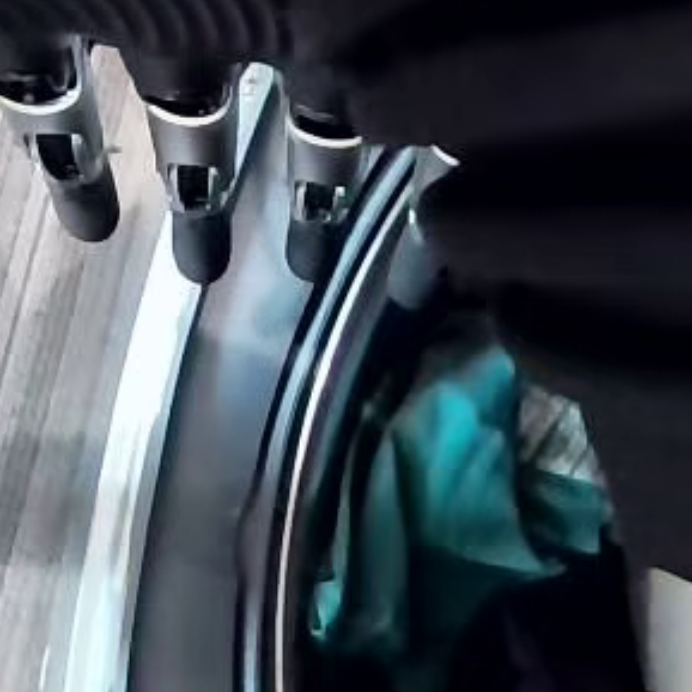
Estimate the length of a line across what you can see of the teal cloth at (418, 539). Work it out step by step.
Actual size ≈ 13.0 cm
Endpoints: (317, 640), (516, 443)
Apparent size = √((516 - 317)² + (640 - 443)²) = 280 px
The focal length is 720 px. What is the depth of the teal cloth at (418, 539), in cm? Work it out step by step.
Depth = focal length · actual size / apparent size = 720 · 13.0 / 280 = 33.4 cm
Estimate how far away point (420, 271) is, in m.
0.286
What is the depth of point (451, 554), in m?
0.334
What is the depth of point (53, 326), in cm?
57.4
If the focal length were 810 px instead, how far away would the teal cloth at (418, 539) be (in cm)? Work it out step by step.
Depth = focal length · actual size / apparent size = 810 · 13.0 / 280 = 37.6 cm
